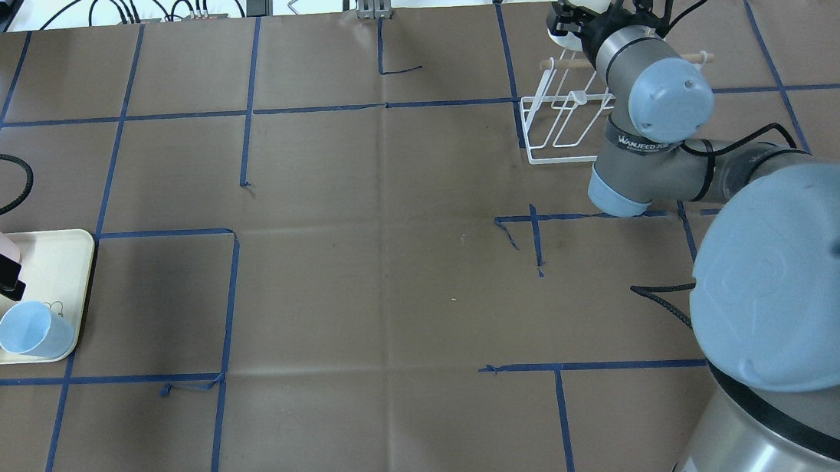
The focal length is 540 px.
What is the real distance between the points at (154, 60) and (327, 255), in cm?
55.5
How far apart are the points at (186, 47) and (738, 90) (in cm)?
103.9
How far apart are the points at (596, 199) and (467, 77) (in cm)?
42.8
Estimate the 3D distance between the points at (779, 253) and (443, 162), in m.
0.683
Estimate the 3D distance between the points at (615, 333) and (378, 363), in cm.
35.4
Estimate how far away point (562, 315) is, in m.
0.806
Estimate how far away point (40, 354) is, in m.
0.793
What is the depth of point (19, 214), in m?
0.935
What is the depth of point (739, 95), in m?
0.949
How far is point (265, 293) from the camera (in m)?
0.846
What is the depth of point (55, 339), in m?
0.775
